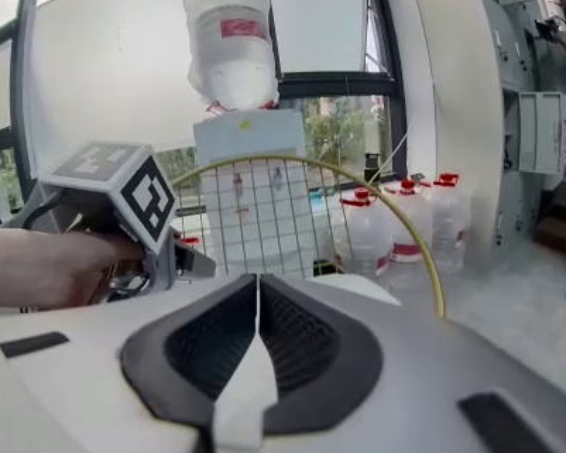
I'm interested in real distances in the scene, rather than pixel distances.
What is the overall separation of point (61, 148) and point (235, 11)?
4.520 feet

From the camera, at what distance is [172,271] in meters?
0.167

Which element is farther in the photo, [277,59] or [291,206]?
[277,59]

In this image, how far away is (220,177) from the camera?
1.684 ft

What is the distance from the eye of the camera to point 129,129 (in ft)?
3.151

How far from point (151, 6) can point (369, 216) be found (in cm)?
162.8

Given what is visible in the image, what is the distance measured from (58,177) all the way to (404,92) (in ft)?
5.449

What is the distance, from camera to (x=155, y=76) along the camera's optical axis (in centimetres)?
87.8

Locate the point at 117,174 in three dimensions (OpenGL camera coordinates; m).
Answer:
(-0.098, 0.027, -0.102)

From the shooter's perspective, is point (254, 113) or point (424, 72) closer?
point (254, 113)

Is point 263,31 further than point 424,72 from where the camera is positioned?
No

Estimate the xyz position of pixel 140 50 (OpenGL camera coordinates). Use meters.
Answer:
(-0.805, 0.965, -0.774)

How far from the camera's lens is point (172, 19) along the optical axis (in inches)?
29.29

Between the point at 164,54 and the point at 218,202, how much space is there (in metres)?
1.056

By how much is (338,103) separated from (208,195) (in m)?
1.141

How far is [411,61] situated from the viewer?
0.992m

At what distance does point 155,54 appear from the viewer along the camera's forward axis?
0.816 meters

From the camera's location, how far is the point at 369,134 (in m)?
1.382

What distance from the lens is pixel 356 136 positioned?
136.4 cm

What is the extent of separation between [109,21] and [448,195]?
2100 mm

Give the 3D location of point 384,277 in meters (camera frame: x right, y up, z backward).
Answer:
(0.442, -0.233, -0.930)

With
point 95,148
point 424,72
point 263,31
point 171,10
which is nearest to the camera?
point 95,148

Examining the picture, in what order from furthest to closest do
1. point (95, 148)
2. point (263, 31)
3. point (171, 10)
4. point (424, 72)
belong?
point (424, 72), point (171, 10), point (263, 31), point (95, 148)
